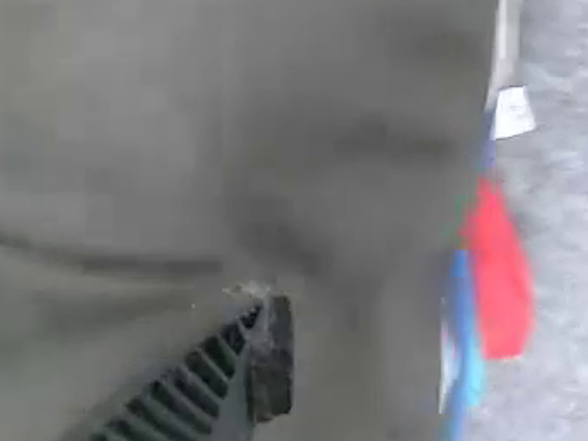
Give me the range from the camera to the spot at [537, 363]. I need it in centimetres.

Approx. 27.4 cm.

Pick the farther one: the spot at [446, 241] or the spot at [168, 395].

The spot at [446, 241].

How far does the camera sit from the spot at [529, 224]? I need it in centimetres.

Approx. 27.0 cm.

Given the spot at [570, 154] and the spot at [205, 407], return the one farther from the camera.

The spot at [570, 154].

